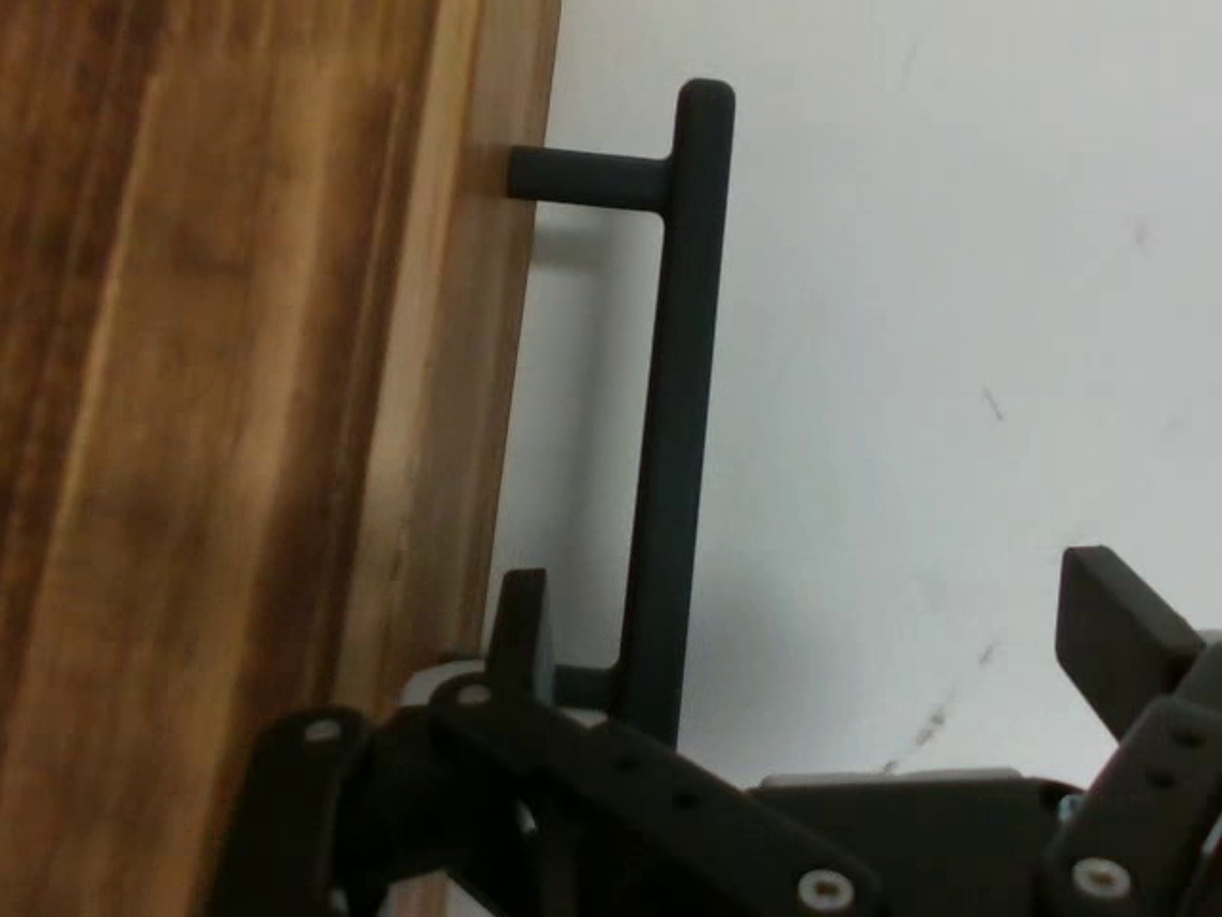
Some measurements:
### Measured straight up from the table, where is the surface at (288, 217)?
Its height is 12.9 cm.

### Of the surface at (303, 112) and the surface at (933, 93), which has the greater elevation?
It's the surface at (303, 112).

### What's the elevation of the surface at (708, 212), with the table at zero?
It's 6.1 cm up.

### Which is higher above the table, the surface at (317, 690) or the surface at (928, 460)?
It's the surface at (317, 690).

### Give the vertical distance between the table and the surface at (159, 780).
It's 13.0 cm up.

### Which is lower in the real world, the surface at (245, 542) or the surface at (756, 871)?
The surface at (245, 542) is lower.

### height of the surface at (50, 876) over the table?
It's 13.1 cm up.

